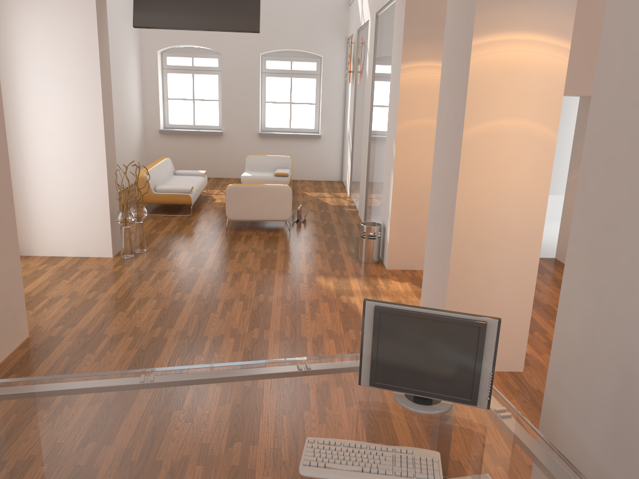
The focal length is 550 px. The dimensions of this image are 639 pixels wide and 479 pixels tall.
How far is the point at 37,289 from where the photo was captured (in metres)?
5.33

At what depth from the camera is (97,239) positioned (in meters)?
6.33

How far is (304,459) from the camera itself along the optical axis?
1.84 m

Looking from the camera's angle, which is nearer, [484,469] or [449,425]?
[484,469]

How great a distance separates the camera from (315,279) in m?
5.89

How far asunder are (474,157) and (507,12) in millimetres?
905

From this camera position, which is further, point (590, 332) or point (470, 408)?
point (470, 408)

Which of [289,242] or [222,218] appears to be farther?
[222,218]

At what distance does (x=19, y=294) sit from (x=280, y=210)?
4.00m

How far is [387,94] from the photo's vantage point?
6.65m

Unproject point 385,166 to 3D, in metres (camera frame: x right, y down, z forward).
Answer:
(0.78, -0.86, 6.52)

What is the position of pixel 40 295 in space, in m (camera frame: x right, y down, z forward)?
(-2.62, 0.52, 5.20)

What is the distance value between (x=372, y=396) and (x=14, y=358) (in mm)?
2986

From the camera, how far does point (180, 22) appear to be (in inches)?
241

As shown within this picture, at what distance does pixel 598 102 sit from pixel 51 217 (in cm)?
585

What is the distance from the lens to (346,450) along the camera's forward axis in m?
1.89

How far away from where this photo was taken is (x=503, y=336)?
400 cm

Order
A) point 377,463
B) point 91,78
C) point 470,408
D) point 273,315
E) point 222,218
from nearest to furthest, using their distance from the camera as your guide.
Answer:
point 377,463 < point 470,408 < point 273,315 < point 91,78 < point 222,218

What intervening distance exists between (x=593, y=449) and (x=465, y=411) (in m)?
0.46

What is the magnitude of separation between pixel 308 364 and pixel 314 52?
1007 cm

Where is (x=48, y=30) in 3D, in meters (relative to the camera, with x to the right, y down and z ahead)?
(-2.80, -2.16, 5.72)

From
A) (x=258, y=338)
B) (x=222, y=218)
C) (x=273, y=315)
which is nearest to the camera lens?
(x=258, y=338)

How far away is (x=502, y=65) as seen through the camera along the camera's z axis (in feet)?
11.5
